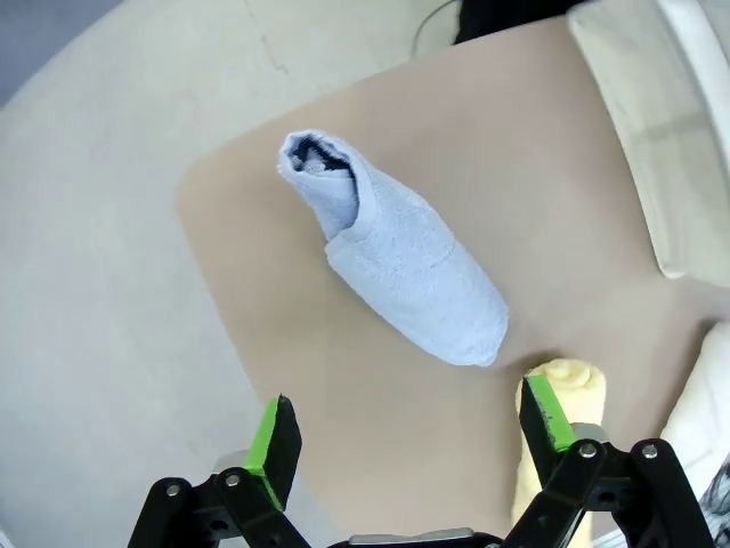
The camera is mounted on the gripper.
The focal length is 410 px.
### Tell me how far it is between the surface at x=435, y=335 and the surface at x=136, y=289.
About 53.6 inches.

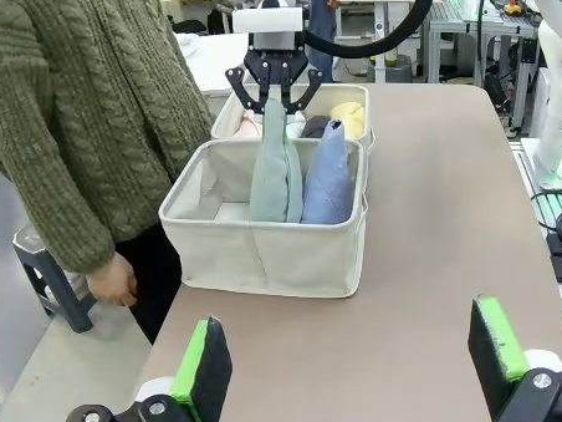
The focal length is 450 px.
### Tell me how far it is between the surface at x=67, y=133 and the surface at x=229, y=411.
About 17.9 inches.

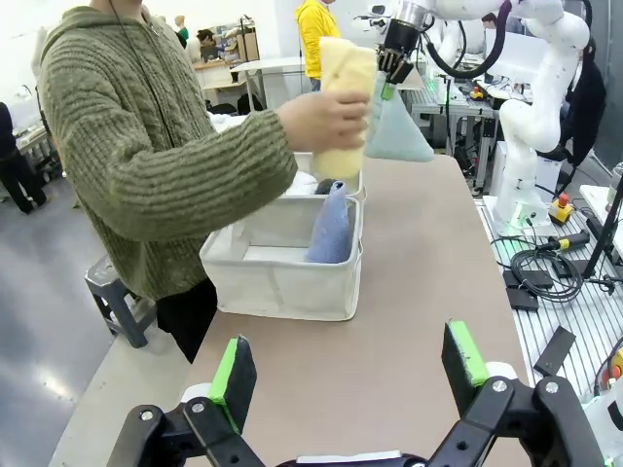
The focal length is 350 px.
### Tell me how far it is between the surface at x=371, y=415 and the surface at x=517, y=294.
About 22.1 inches.

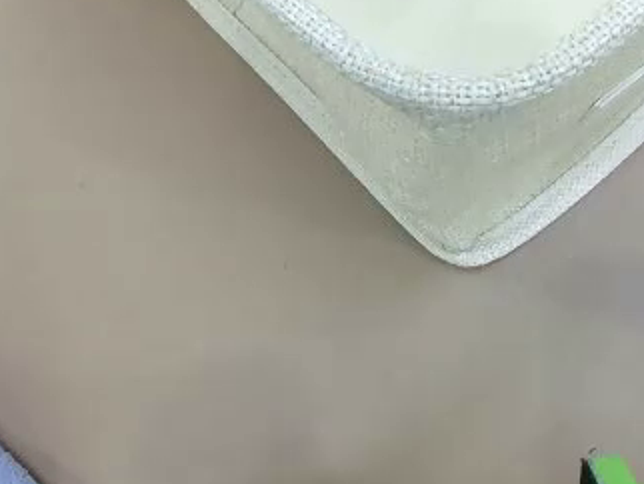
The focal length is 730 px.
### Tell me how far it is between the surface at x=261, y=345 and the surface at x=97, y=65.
About 5.4 inches.

